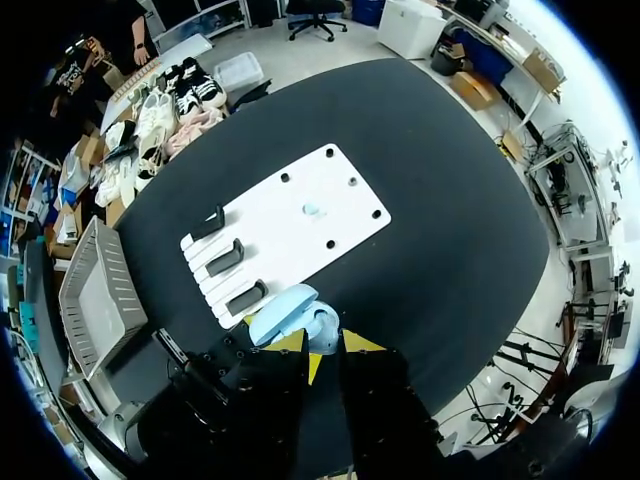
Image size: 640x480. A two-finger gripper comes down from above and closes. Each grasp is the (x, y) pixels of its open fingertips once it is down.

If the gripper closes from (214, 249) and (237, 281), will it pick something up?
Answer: Yes

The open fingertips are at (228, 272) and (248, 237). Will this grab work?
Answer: No

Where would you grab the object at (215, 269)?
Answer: [[223, 248], [239, 274]]

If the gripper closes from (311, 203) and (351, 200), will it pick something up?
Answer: No

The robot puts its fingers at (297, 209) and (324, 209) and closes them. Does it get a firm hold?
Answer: Yes

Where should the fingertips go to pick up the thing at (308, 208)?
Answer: [[310, 225], [311, 201]]

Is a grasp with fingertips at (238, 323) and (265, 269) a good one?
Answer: No

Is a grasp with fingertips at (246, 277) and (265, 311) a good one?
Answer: Yes

